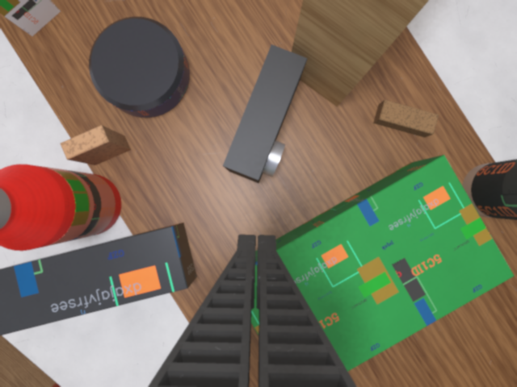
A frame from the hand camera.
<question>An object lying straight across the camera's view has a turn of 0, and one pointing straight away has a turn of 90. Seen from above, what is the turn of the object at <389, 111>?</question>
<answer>Approximately 16°</answer>
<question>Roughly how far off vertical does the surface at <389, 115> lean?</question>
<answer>Approximately 90°</answer>
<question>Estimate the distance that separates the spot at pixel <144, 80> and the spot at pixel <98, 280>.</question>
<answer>Approximately 0.177 meters</answer>
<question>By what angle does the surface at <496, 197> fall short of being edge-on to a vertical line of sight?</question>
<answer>Approximately 0°</answer>
